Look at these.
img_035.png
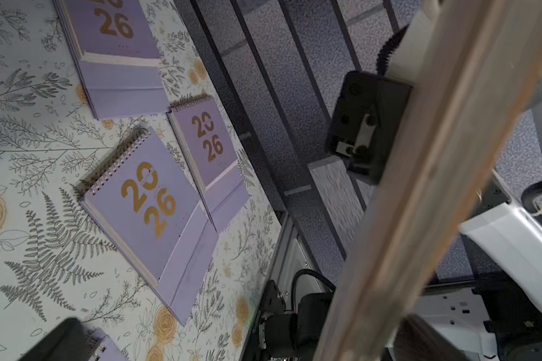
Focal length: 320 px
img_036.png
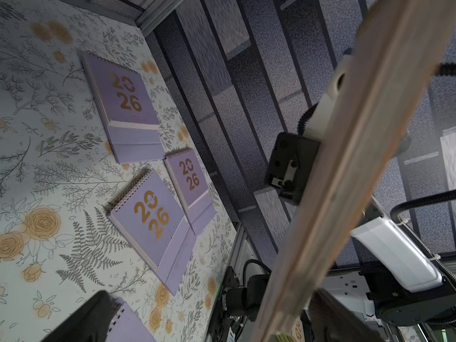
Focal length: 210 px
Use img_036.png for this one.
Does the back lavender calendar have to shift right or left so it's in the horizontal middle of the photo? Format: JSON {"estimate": "right"}
